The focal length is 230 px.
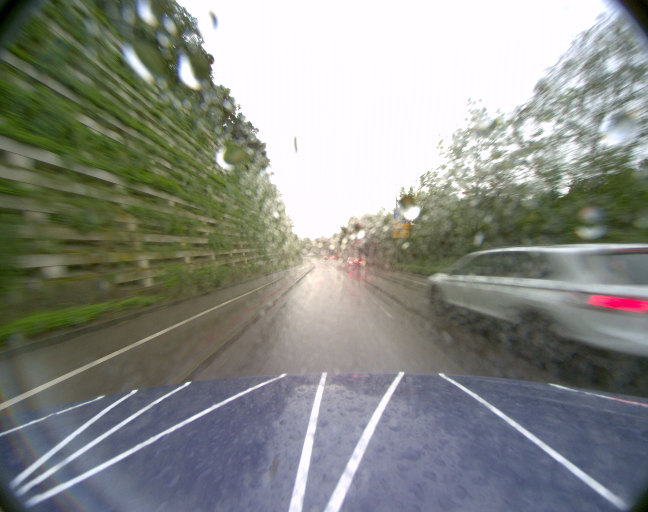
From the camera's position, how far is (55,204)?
190 inches

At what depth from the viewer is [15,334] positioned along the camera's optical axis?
3.53m

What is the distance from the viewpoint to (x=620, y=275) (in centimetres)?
228

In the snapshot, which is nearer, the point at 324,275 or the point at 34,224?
the point at 34,224

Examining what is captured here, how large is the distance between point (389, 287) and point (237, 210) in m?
13.4

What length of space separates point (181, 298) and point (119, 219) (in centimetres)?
295

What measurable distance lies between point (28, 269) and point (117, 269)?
86.3 inches

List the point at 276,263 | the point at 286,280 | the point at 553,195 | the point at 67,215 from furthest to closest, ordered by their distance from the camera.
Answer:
the point at 276,263, the point at 286,280, the point at 553,195, the point at 67,215

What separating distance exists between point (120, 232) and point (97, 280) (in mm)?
1900

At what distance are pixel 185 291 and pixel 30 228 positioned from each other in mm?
3742

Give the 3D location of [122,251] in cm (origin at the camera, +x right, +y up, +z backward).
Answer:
(-606, 21, -679)

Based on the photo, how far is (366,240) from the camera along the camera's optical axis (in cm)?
3602

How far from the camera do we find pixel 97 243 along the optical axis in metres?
5.98

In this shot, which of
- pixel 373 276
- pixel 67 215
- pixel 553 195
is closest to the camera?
pixel 67 215

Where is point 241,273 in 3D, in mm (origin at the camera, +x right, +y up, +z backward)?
(-4953, -889, -13521)

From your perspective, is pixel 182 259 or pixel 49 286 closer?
pixel 49 286

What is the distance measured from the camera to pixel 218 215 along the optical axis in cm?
1348

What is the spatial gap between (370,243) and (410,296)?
2349cm

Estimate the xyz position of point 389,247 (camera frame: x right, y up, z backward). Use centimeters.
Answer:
(717, 129, -2562)

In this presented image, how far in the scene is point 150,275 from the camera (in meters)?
7.39

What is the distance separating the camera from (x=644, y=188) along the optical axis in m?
6.63

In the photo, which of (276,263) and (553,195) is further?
(276,263)

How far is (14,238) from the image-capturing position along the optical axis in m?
4.28
